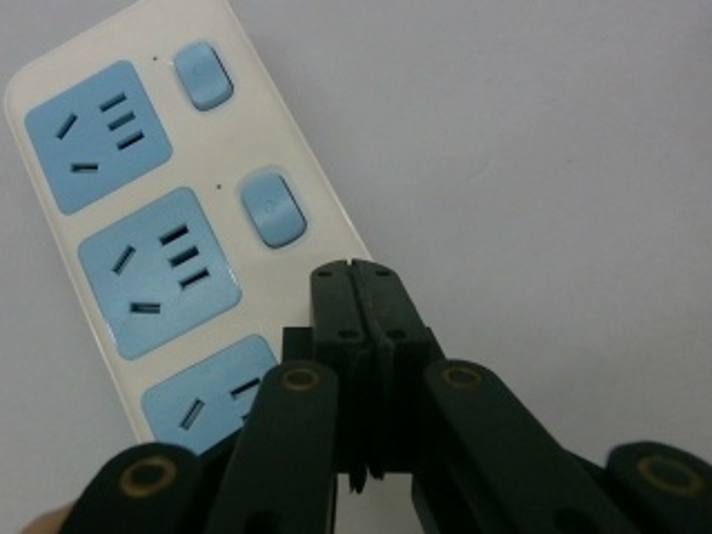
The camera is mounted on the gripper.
**Question:** Which is the more distant of the point at (426, 508) and the white power strip located at (174, 210)? Tell me briefly.
**Answer:** Farther: the white power strip located at (174, 210)

**Question:** The point at (635, 256) is how far from the camera? Answer in a sentence.
**Answer:** It's about 14.3 centimetres away.

**Question:** Depth of the point at (568, 223) from the viewer? Answer in a sentence.
**Answer:** The camera is 14.5 centimetres from the point at (568, 223).

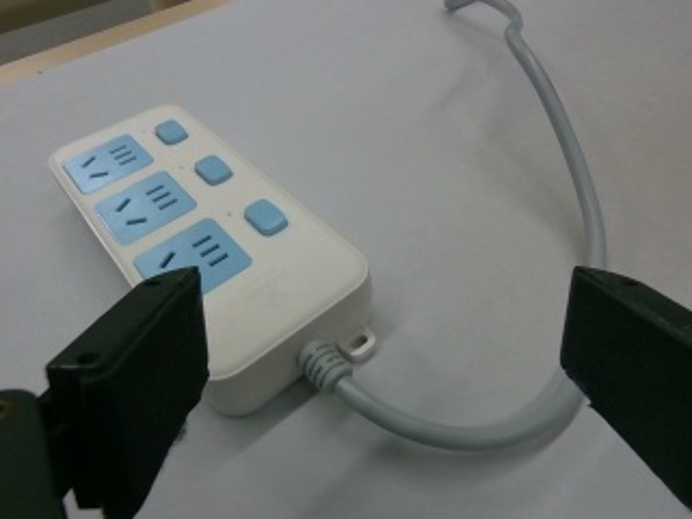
**Question:** Which is the more distant of the blue button located at (213, 169) and the point at (347, 429)? Tell me briefly.
**Answer:** Farther: the blue button located at (213, 169)

**Question:** The point at (14, 277) is how far from the camera? Answer in a sentence.
**Answer:** It's about 21.2 centimetres away.

**Question:** Depth of the point at (1, 362) from the viewer? Answer in a sentence.
**Answer:** The camera is 18.2 centimetres from the point at (1, 362).

